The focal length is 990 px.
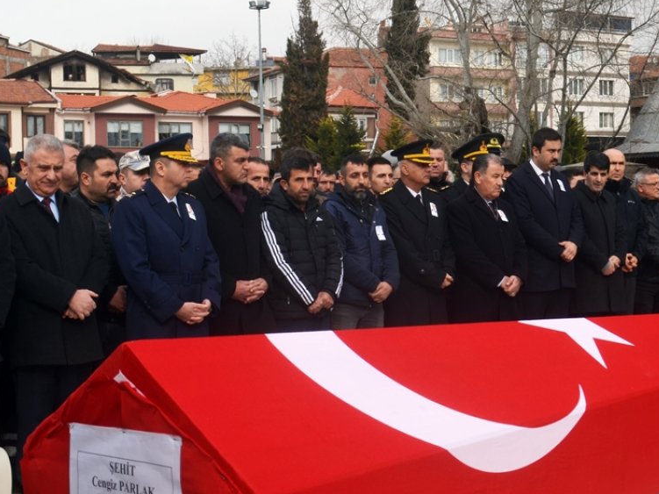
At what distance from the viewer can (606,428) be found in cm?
252

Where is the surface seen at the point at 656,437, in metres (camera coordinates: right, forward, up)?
(0.91, 2.73, -0.53)

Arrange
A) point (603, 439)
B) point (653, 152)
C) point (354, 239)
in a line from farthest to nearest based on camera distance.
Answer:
1. point (653, 152)
2. point (354, 239)
3. point (603, 439)

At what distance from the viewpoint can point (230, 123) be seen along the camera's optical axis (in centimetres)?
7722

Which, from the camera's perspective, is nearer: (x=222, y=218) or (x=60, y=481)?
(x=60, y=481)

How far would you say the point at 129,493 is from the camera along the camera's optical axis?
1906mm

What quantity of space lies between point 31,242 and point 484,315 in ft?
13.1

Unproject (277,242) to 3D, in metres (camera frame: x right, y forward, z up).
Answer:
(-0.37, 7.06, 0.03)

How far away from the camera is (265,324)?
6.95m

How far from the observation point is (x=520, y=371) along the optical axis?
2525 mm

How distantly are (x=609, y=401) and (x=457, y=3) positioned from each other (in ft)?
91.4

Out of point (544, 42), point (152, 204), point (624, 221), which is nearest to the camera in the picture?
point (152, 204)

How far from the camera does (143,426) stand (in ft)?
6.06

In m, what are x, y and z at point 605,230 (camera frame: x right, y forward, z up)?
(2.49, 8.93, 0.15)

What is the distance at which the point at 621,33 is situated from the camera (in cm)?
3060

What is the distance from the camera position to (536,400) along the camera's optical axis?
2404 mm

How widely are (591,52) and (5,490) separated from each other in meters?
31.2

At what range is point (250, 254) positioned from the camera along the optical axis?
684 cm

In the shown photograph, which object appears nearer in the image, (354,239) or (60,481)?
(60,481)

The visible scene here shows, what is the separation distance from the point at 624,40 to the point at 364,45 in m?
7.74

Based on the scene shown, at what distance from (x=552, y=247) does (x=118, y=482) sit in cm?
689

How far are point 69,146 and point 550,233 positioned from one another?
13.4 feet

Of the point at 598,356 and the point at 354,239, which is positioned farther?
the point at 354,239
